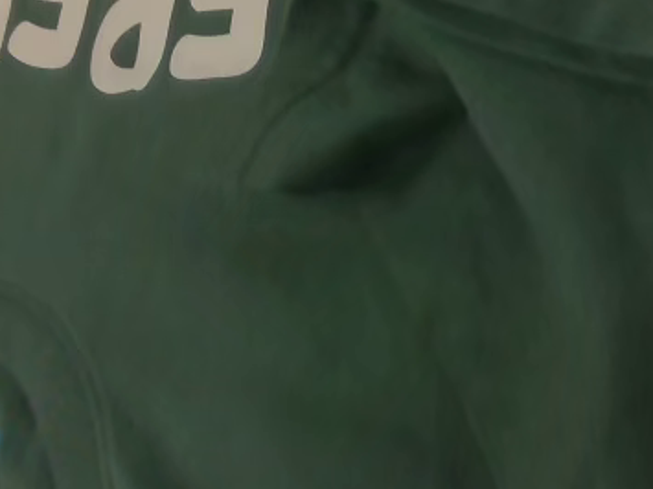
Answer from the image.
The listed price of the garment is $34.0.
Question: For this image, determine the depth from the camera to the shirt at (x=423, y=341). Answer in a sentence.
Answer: Along the camera's viewing axis, the shirt at (x=423, y=341) is 251 millimeters out.

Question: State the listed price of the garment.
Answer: The listed price of the garment is $34.0.

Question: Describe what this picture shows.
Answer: A close-up of a dark green fabric garment with soft folds, visible seams and part of some pale printed lettering at the top left.

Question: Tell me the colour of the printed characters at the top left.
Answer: The printed characters are a pale beige or off-white.

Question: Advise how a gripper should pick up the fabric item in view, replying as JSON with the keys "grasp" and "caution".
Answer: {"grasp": "pinch a raised fold of the cloth and lift slowly", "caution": "avoid dragging or scraping the printed area"}

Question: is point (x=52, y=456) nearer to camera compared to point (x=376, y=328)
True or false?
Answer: false

